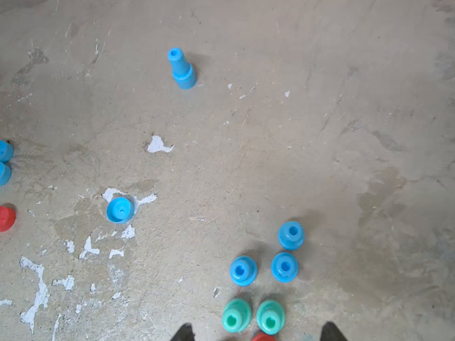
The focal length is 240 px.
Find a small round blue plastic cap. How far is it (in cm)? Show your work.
Position in the image: (121, 206)
Edge pixels: (114, 222), (125, 198)
Apparent span = √((125 − 114)² + (222 − 198)²) = 26 px
Physical span ≈ 2.7 cm
Distance from the camera = focal length × physical span / apparent span = 240 × 2.7 / 26 = 24.9 cm
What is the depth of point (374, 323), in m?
0.217
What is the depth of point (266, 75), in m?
0.293
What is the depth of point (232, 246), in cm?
24.2
